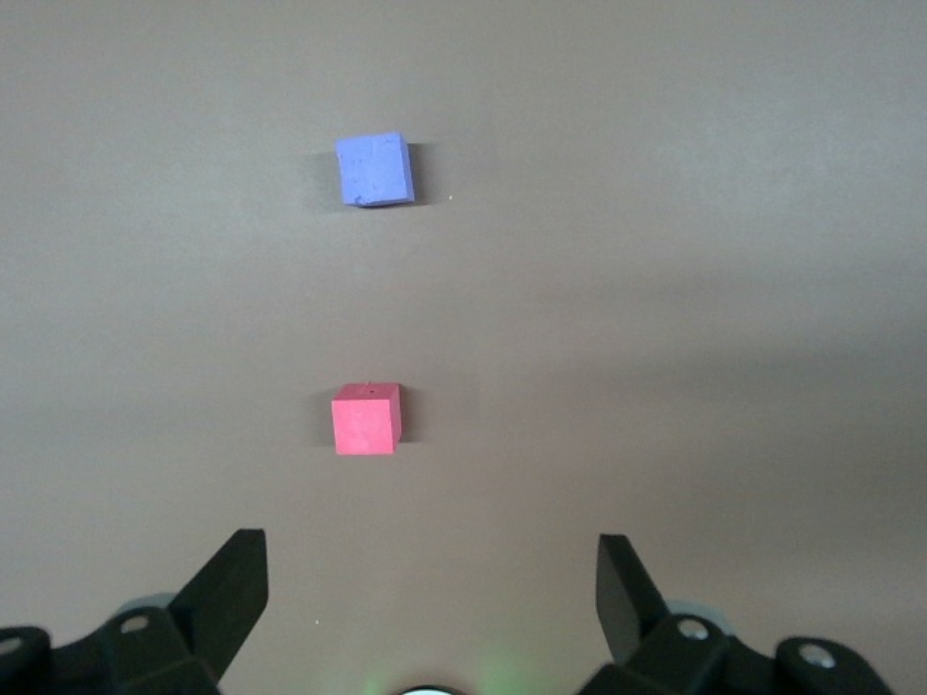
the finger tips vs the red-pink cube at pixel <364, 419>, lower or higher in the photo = Lower.
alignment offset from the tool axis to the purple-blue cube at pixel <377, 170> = Left: 7 cm, up: 20 cm.
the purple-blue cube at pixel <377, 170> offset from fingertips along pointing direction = 37 cm.
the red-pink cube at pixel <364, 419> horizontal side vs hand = Left.
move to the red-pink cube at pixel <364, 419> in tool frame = Left: 10 cm, down: 4 cm, forward: 40 cm.
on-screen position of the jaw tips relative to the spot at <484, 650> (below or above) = Above.
